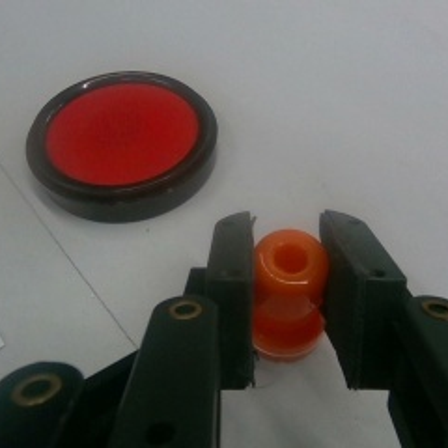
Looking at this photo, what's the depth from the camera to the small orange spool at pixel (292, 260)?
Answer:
About 3.7 in.
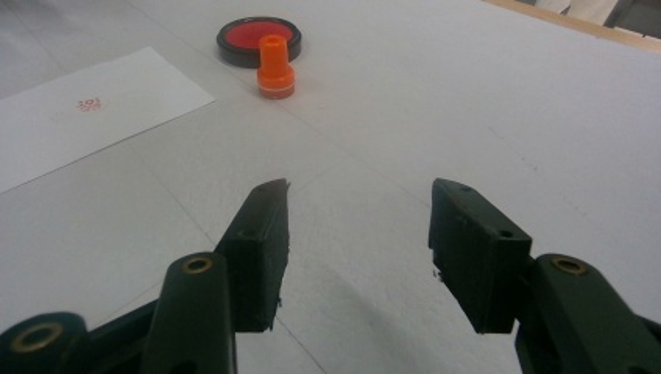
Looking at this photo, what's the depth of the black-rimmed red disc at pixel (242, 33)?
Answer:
About 11.0 in.
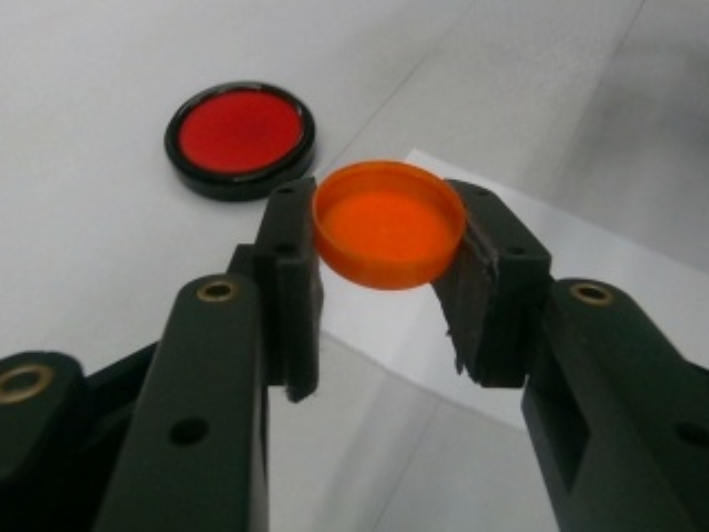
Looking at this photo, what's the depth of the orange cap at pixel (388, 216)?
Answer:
About 3.2 in.
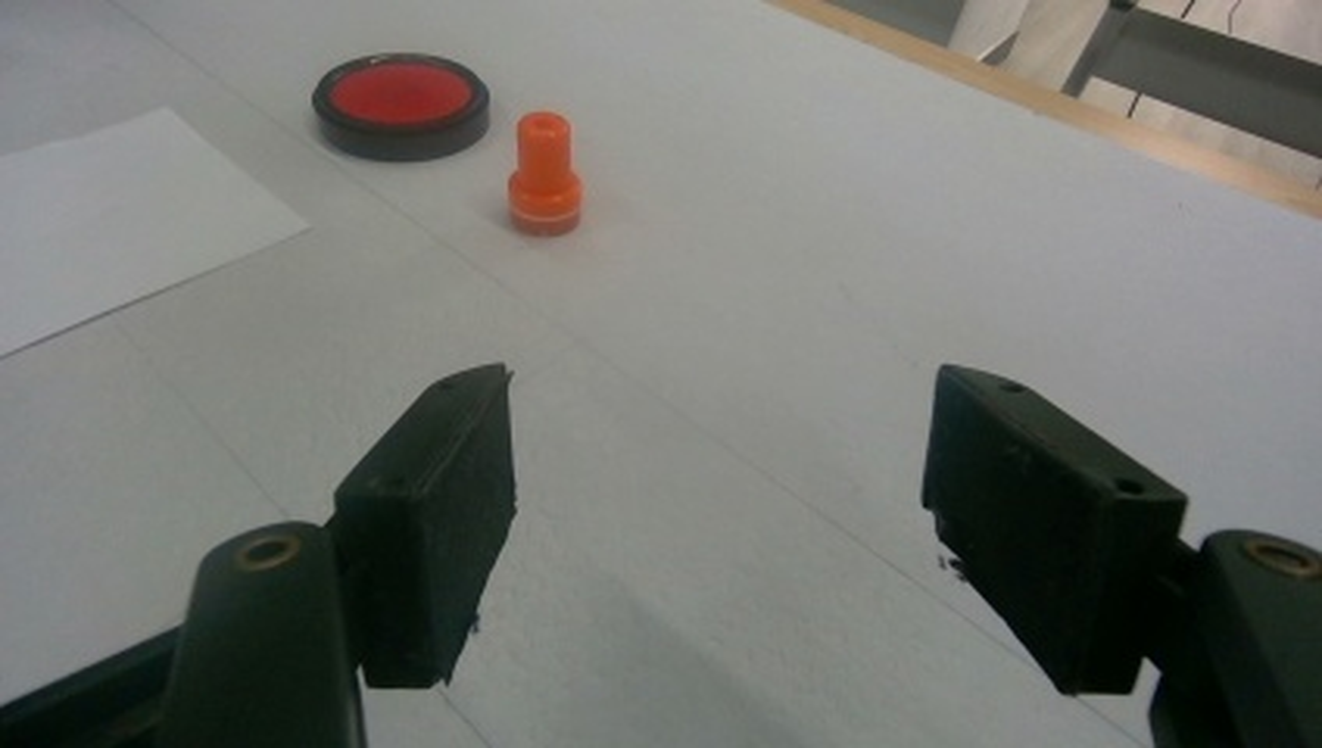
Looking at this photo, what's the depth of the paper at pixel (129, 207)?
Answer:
About 9.0 in.
